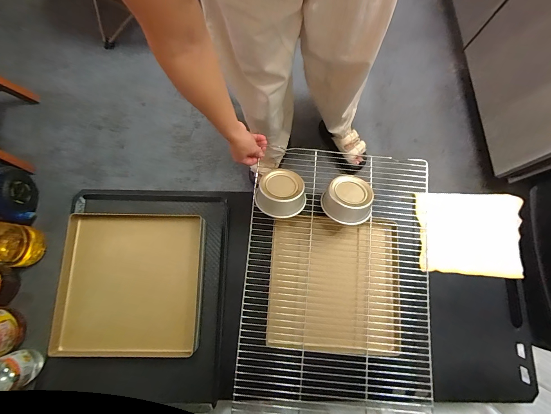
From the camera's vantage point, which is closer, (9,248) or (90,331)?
(90,331)

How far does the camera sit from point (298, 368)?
57.8 centimetres

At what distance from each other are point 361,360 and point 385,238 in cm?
26.5

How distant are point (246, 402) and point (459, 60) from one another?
1.56 metres

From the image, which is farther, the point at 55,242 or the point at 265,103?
the point at 55,242

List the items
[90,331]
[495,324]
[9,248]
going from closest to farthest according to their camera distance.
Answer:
[90,331] → [495,324] → [9,248]

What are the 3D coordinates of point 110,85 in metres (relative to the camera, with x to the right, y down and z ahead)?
(-0.768, -0.565, 1.327)

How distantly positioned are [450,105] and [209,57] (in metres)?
1.24

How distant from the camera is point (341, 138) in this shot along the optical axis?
109.8 centimetres

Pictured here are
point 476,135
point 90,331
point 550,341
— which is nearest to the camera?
point 90,331

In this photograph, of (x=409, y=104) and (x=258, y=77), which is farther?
(x=409, y=104)

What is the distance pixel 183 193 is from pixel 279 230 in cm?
25.2

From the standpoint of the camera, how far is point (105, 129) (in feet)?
4.17

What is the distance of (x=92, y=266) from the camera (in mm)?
605

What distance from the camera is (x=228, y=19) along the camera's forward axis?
1.801 feet

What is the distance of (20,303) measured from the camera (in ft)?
3.58

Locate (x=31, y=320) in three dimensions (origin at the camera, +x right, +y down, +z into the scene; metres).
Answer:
(-0.948, 0.441, 1.103)

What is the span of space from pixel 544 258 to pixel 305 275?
0.77 m

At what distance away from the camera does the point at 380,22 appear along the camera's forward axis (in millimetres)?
611

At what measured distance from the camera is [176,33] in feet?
1.00

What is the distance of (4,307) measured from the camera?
105.9 cm

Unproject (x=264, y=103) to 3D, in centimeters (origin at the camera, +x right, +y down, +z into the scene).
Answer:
(-2.9, -27.6, 76.0)

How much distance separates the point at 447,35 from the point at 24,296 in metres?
2.14
